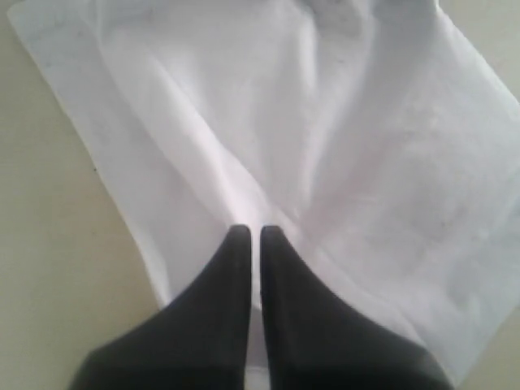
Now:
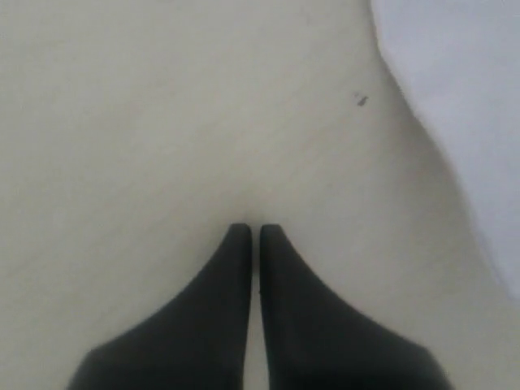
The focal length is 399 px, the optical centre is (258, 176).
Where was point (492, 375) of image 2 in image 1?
[389, 174]
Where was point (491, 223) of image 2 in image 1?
[393, 93]
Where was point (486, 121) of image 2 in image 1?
[394, 44]
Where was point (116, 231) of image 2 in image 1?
[203, 45]
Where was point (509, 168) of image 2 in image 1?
[405, 69]
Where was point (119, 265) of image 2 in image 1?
[201, 59]
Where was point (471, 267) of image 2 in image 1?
[380, 112]
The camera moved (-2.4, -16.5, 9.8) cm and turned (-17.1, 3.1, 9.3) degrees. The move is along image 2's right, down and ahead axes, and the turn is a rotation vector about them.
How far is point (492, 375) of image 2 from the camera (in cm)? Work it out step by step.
In image 1: (389, 174)
Lens distortion: small
Corrected for the turn = (389, 174) rotated by (17.1, -3.1, -9.3) degrees = (360, 32)
Shift in y = 32 - 375 = -343 px
Pixels from centre = 32 - 176 = -144 px
Depth = (focal length × move down - pixels from centre × move ahead) / shift = (399 × (-16.5) - (-144) × 9.8) / (-343) = (-6583.5 - (-1411.2)) / (-343) = -5172.3 / (-343) = 15.1 cm
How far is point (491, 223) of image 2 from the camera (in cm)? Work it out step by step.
In image 1: (393, 93)
Lens distortion: small
Corrected for the turn = (393, 93) rotated by (17.1, -3.1, -9.3) degrees = (357, -63)
Shift in y = -63 - 223 = -286 px
Pixels from centre = -63 - 176 = -239 px
Depth = (focal length × move down - pixels from centre × move ahead) / shift = (399 × (-16.5) - (-239) × 9.8) / (-286) = (-6583.5 - (-2342.2)) / (-286) = -4241.3 / (-286) = 14.8 cm
